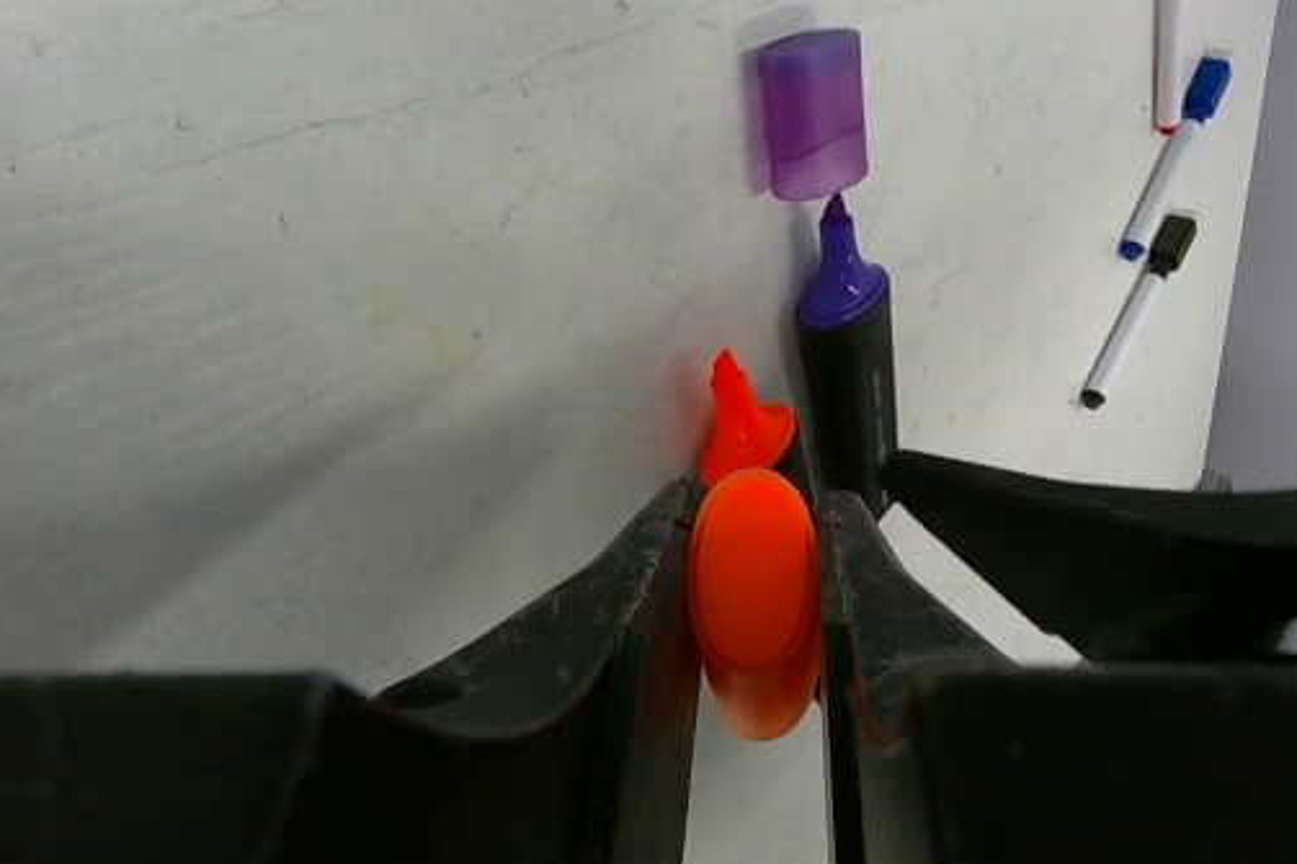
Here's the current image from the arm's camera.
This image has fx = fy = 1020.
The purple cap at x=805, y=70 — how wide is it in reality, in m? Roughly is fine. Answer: 0.02 m
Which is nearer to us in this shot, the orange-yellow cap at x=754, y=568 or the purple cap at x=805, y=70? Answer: the orange-yellow cap
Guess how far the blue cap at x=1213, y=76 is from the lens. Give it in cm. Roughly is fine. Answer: 44 cm
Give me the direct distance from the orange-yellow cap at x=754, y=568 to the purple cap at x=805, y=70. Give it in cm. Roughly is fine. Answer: 12 cm
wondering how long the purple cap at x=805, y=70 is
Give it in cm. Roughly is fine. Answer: 3 cm
